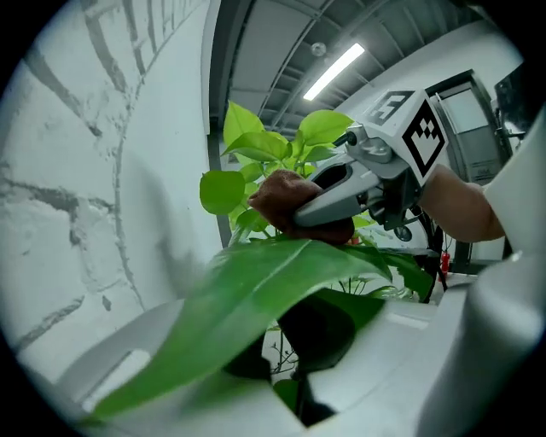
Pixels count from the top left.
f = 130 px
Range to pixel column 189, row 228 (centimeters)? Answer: 34.2 cm.
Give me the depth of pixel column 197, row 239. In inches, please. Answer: 16.4 in.
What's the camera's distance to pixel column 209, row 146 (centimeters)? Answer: 217.9 cm.
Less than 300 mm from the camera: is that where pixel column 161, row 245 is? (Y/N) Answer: Y.
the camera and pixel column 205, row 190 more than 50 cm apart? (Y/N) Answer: N.
